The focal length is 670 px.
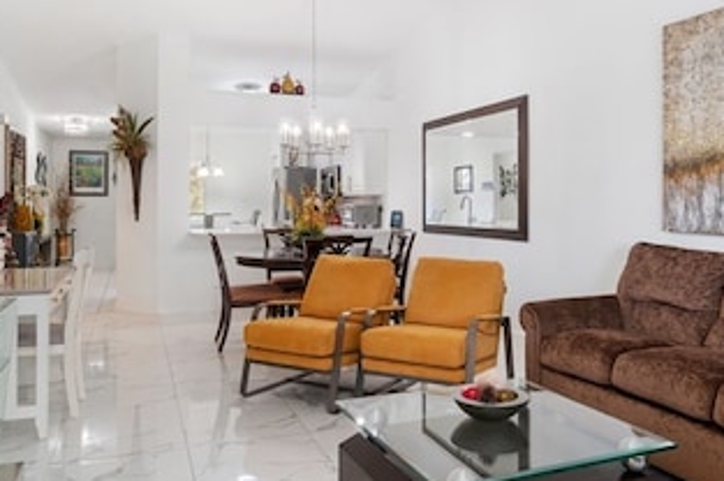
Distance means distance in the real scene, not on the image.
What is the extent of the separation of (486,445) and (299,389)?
2.25m

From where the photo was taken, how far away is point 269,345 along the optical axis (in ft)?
13.5

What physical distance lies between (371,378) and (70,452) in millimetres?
1971

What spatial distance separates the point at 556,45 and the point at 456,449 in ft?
11.9

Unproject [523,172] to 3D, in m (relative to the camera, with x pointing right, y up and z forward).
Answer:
(1.32, 0.56, 5.34)

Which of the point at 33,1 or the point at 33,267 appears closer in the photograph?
the point at 33,267

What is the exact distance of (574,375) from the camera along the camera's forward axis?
345 centimetres

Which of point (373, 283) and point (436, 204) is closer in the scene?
point (373, 283)

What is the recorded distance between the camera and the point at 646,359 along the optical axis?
300cm

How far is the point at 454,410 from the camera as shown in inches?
111

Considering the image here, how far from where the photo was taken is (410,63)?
7369 mm

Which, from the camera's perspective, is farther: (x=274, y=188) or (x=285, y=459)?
(x=274, y=188)

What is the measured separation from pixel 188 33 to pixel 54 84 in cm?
315

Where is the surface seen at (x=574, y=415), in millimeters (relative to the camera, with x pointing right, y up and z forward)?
(869, -704, 2711)

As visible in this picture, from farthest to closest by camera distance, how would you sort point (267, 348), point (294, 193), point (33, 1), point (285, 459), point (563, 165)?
point (294, 193) > point (33, 1) > point (563, 165) > point (267, 348) > point (285, 459)

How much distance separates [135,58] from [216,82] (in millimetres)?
2347

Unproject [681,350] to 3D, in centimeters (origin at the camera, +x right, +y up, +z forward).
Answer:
(151, -51, 310)

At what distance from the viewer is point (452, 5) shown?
20.6 ft

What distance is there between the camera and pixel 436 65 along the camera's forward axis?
266 inches

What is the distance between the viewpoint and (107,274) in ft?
37.9

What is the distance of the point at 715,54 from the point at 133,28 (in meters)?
5.44

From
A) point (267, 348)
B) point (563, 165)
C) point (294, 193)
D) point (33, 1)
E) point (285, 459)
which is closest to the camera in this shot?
point (285, 459)

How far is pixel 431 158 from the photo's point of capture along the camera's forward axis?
6.87m
